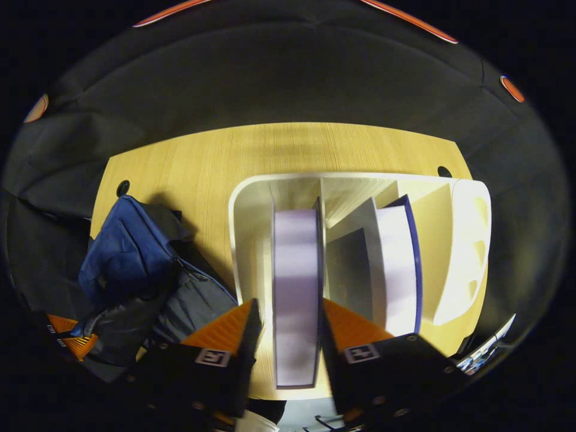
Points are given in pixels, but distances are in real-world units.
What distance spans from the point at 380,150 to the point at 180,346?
19.74 inches

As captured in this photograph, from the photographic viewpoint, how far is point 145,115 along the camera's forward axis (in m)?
0.245

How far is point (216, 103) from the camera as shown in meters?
0.301

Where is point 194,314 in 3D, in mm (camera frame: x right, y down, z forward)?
(-178, 215, 294)

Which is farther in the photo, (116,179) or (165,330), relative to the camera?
(116,179)

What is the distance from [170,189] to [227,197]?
0.150 metres

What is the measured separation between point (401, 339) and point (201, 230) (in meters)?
0.383

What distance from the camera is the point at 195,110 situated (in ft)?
0.991

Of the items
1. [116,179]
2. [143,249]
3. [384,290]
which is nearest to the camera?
[384,290]

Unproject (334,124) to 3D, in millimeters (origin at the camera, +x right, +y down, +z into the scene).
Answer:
(116, -253, 411)

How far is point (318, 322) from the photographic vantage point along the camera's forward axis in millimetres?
119

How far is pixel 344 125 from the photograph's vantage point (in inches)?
16.20

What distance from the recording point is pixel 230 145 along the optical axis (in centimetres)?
40.1

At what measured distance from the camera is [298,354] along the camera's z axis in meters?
0.110

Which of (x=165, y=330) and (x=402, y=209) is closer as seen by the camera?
(x=402, y=209)

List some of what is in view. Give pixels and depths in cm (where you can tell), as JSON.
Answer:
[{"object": "bookshelf", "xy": [470, 240]}, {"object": "schoolbag", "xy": [128, 252], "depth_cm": 25.1}]

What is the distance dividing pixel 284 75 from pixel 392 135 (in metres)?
0.327

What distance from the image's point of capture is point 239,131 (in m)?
0.409
